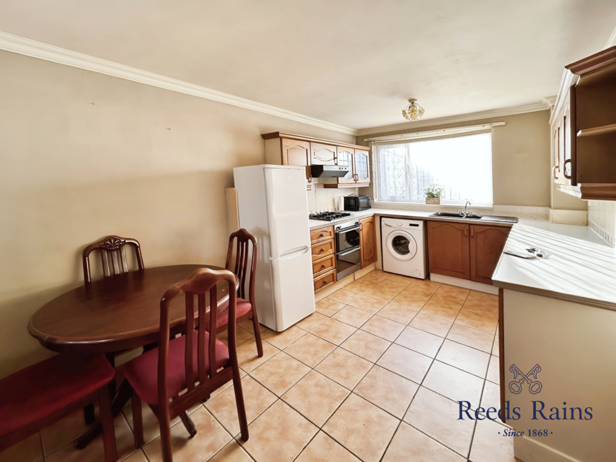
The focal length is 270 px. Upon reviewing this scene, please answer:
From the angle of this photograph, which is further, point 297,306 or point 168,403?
point 297,306

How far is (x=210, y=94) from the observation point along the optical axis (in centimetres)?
260

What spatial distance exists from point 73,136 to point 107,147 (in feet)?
0.65

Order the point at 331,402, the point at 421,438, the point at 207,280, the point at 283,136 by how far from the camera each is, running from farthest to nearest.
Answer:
1. the point at 283,136
2. the point at 331,402
3. the point at 421,438
4. the point at 207,280

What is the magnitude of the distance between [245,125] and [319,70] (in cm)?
111

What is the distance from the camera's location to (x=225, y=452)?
4.89ft

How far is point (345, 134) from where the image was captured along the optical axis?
4.67 metres

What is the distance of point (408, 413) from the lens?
1.68 metres

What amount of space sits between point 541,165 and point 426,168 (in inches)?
55.5

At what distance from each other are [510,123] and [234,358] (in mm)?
4183

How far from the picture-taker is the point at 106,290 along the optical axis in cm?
177

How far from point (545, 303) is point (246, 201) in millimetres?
2253

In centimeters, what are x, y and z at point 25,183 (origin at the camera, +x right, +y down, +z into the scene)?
(-177, -30, 171)

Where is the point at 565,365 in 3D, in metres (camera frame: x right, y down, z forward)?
(1.18, 0.62, 1.26)

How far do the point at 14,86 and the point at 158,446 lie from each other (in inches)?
90.6

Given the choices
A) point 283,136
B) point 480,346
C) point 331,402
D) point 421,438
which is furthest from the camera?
point 283,136

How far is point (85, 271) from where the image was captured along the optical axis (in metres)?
1.90

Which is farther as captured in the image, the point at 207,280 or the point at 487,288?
the point at 487,288

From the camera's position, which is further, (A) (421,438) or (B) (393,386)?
(B) (393,386)

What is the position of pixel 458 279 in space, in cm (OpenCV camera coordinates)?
(198, 64, 361)

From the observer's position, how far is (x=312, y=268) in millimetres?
3014

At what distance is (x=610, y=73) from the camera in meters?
1.16

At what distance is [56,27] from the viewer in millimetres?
1529
